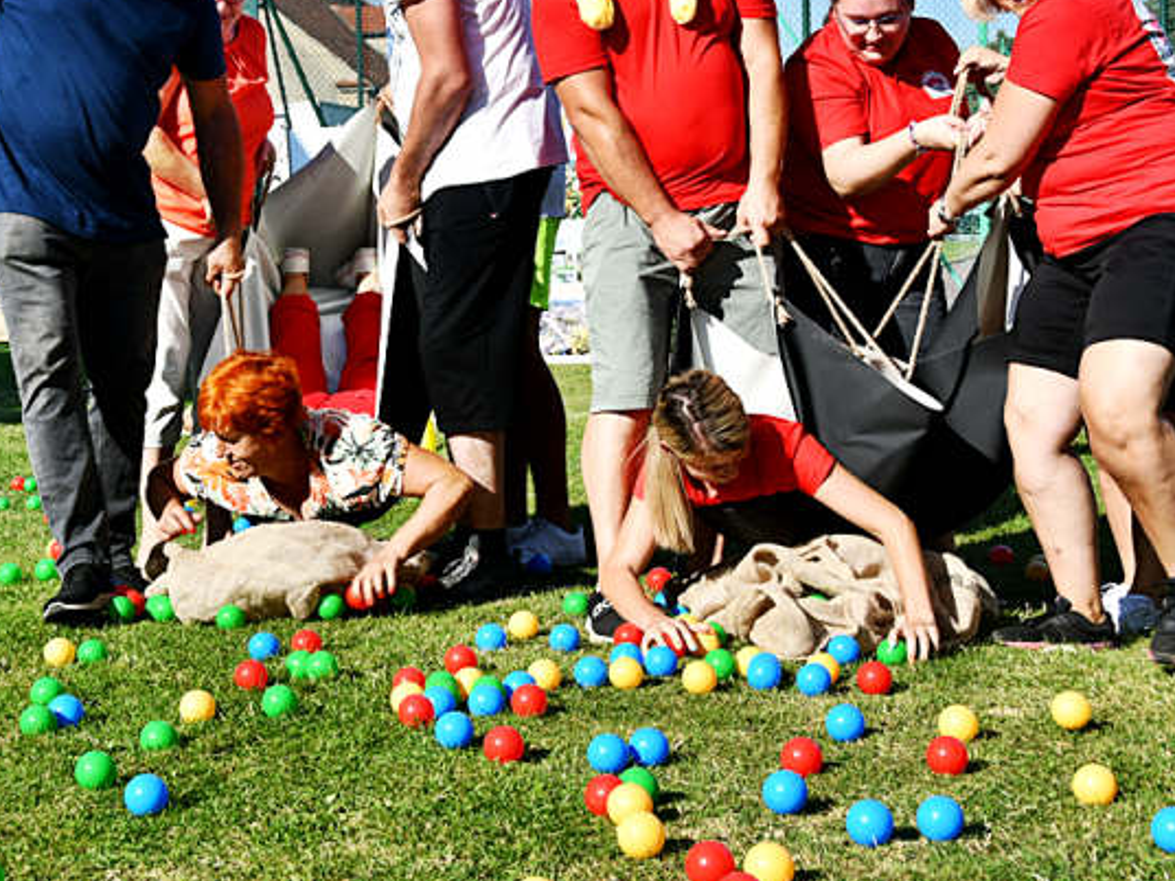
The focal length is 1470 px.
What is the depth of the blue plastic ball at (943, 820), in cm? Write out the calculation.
Endpoints: (916, 818), (964, 818)
Actual size ≈ 8.5 cm
Size in pixels = 964 − 916 = 48 px
Depth = focal length × actual size / size in pixels = 1470 × 8.5 / 48 = 260.3 cm
